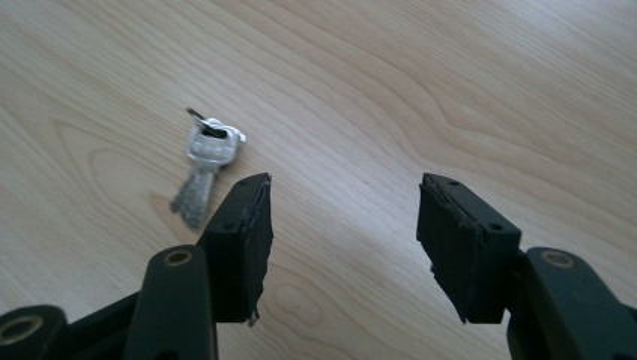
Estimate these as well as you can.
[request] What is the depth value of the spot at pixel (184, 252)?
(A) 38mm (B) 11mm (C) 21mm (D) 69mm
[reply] D
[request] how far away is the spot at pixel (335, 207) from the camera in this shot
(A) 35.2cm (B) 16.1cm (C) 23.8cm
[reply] B
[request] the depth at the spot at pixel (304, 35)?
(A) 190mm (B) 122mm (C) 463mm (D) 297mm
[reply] A
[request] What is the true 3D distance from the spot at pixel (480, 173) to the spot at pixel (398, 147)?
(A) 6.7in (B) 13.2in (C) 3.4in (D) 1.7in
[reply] D
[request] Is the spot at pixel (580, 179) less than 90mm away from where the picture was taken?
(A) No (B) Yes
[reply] A
